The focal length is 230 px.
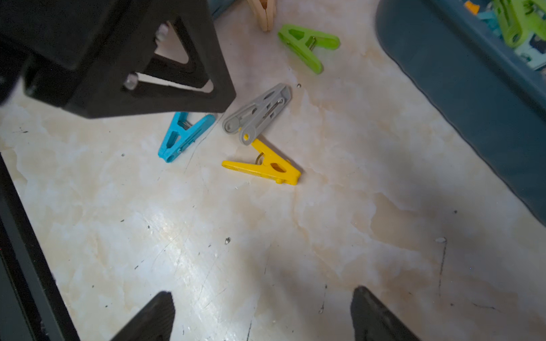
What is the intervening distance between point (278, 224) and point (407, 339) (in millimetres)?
102

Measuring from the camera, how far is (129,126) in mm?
183

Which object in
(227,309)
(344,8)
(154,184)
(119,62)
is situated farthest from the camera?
(344,8)

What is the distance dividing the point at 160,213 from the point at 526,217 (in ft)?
0.84

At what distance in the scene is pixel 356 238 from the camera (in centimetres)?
15.9

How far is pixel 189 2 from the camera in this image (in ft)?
0.28

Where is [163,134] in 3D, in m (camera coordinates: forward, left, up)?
(0.181, 0.090, 0.027)

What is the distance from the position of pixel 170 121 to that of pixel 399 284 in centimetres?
20.2

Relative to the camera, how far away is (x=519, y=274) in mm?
152

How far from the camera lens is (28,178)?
6.91 inches

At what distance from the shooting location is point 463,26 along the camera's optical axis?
12.0cm

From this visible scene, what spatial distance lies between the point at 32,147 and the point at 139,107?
0.17 m

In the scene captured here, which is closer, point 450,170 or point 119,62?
point 119,62

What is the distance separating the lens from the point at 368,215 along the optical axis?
162 millimetres

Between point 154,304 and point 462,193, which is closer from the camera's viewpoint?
point 154,304

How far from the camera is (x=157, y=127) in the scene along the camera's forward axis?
0.597 ft

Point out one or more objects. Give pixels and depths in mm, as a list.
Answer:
- dark teal storage box [472, 120]: 153 mm
- black frame rail [0, 260]: 159 mm

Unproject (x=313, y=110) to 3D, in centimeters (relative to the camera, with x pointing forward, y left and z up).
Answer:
(18.2, -3.1, 4.4)
